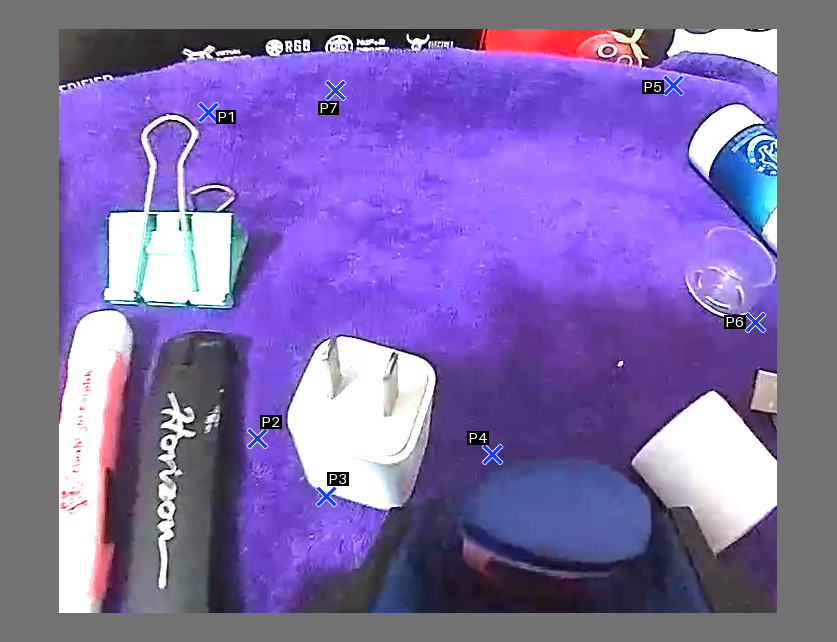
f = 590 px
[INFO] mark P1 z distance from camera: 19.4 cm.
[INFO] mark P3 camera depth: 13.6 cm.
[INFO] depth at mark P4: 14.5 cm.
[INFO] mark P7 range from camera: 20.1 cm.
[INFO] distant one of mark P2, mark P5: Mark P5.
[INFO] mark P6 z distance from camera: 17.8 cm.
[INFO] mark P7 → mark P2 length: 12.5 cm.
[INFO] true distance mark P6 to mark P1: 20.6 cm.
